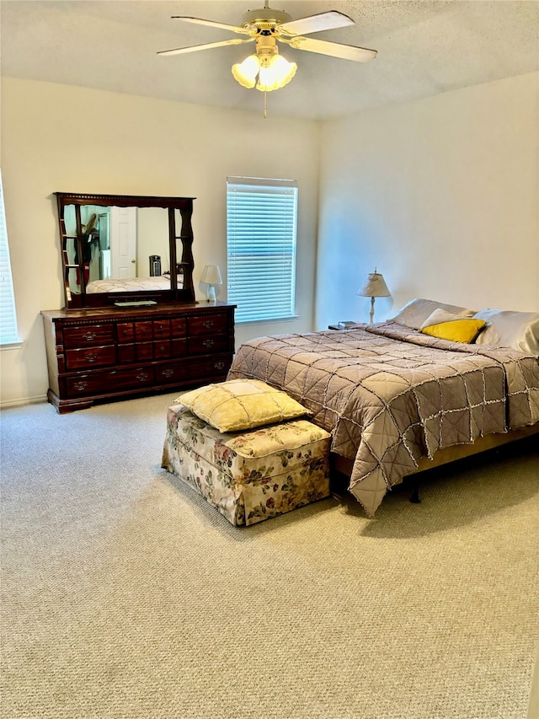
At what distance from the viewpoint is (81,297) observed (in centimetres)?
478

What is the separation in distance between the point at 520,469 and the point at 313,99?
13.1 ft

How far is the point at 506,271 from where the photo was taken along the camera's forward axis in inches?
170

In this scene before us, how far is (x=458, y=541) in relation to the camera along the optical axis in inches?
107

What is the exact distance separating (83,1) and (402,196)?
3116mm

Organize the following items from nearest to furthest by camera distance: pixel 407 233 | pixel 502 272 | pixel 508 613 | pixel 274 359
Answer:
pixel 508 613 → pixel 274 359 → pixel 502 272 → pixel 407 233

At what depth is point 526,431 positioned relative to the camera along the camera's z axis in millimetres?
3588

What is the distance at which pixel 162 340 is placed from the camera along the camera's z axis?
4855 mm

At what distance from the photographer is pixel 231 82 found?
4832 millimetres

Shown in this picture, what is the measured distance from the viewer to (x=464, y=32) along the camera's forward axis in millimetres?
3717

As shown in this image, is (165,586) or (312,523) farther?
(312,523)

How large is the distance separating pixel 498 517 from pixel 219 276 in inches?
137

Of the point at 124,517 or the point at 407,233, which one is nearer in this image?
the point at 124,517

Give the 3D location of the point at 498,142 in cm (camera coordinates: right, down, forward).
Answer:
(184, -174, 423)

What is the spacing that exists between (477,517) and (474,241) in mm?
2536

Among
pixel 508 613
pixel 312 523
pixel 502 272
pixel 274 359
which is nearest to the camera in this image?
pixel 508 613

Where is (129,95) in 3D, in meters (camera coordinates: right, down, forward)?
(-1.26, -2.36, 4.73)

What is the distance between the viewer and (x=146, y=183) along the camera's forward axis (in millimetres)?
5004

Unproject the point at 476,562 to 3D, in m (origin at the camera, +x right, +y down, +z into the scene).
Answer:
(1.00, 0.98, 2.55)

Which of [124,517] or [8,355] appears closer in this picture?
[124,517]

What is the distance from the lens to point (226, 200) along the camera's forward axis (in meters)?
5.54

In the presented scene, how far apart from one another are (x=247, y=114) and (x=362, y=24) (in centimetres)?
194

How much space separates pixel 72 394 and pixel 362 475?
281 centimetres
